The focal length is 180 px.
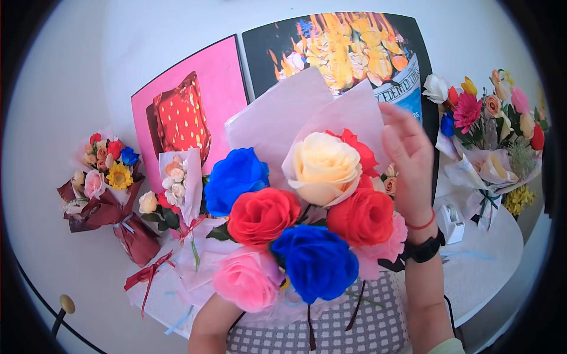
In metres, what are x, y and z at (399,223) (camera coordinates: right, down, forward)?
(0.107, 0.045, 0.133)

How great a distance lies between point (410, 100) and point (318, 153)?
37.0 cm

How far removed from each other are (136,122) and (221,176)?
1.835 feet

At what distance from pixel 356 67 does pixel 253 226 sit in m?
0.382

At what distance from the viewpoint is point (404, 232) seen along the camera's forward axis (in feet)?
0.449

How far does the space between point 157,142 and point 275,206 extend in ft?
1.682

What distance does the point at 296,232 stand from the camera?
0.113 metres

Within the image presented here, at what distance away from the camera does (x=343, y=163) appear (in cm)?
12.7

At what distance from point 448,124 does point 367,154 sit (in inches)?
13.29

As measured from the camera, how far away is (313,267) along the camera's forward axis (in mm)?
104

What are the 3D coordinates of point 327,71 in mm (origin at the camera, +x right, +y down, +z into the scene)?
(104, -219, 340)

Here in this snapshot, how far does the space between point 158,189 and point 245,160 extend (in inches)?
20.13

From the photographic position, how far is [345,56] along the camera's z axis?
1.047ft

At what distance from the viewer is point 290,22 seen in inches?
12.19

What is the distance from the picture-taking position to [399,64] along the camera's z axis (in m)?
0.294

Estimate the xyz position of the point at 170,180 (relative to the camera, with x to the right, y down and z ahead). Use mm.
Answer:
(-277, 19, 400)

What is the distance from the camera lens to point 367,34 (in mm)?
286

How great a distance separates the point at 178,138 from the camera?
0.449 m
